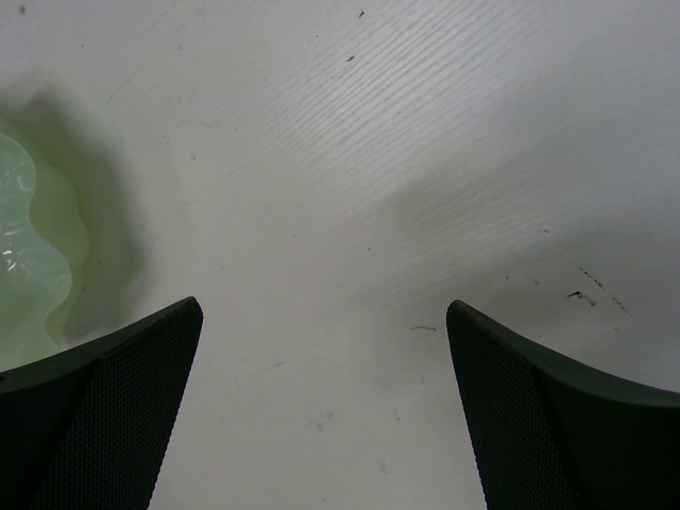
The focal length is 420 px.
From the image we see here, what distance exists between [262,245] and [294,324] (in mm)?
58

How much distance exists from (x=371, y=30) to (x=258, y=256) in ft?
0.503

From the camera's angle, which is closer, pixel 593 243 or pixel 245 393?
pixel 593 243

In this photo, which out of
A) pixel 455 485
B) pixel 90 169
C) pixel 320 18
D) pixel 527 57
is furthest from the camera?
pixel 90 169

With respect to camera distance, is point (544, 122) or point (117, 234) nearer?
point (544, 122)

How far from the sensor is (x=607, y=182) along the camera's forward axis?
0.196m

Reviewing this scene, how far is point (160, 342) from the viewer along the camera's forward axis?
11.8 centimetres

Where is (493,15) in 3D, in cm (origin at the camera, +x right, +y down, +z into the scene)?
(7.2, -11.6, 19.5)

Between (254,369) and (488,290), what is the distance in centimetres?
18.1

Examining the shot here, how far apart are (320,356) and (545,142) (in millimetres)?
188

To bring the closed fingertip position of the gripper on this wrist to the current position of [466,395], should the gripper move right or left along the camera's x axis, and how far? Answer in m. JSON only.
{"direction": "right", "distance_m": 0.045}

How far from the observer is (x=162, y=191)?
0.300 meters

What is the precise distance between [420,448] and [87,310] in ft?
1.006

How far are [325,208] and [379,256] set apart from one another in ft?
0.145

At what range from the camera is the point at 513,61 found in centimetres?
19.7

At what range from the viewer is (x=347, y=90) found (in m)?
0.230

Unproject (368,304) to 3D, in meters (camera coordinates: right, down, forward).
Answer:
(0.017, 0.027, 0.262)

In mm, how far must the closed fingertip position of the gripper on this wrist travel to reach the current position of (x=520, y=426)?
77

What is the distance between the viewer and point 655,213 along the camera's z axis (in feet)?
0.629

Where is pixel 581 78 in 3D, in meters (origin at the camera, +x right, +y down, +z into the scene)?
(0.111, -0.084, 0.188)

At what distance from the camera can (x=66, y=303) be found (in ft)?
0.960

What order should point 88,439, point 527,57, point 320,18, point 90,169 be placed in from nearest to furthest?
point 88,439 < point 527,57 < point 320,18 < point 90,169

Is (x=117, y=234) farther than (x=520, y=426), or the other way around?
(x=117, y=234)

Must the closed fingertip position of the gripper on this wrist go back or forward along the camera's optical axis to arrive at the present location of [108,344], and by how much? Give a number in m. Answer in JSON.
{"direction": "back", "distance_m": 0.050}

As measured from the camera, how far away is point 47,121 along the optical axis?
32.4 cm

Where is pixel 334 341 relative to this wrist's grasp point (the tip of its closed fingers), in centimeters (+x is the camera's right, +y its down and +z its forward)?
(0.2, 3.7, 13.0)

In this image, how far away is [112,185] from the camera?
1.040 feet
